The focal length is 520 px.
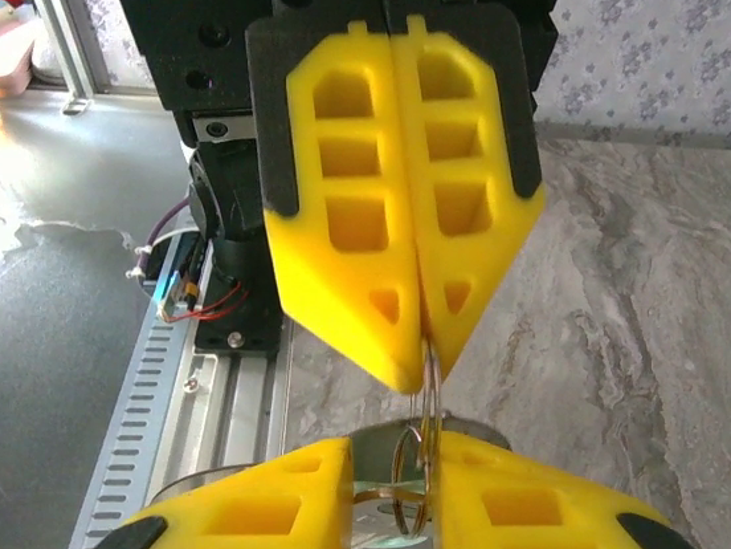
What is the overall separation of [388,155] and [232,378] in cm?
37.2

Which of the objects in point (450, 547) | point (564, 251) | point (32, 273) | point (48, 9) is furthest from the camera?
point (48, 9)

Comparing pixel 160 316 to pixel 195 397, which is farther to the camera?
pixel 160 316

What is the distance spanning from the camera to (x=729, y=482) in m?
0.394

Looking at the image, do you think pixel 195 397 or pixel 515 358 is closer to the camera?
pixel 195 397

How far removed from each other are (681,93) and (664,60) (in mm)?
68

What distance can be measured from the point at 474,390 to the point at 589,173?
0.370 metres

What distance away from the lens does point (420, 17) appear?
9.6 cm

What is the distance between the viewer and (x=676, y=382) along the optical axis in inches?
17.75

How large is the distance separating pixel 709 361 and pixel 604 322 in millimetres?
99

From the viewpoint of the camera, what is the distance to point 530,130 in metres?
0.094

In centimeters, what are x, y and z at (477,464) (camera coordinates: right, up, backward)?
(1.7, -2.9, -8.0)

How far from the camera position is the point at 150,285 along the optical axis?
0.486 m

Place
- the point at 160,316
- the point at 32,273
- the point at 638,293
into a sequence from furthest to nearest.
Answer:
the point at 638,293
the point at 32,273
the point at 160,316

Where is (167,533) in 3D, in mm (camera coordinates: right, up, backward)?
(-24, -31, -63)

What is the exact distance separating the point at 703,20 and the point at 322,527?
0.802m

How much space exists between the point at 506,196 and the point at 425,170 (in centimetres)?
1.5

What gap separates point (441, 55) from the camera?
95 millimetres

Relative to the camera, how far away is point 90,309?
1.516 feet

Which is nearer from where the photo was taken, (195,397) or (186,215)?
(195,397)

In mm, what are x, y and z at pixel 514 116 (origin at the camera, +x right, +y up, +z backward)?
(27, 29, -94)

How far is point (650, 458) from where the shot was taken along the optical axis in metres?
0.403

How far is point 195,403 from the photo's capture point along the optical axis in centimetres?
41.1
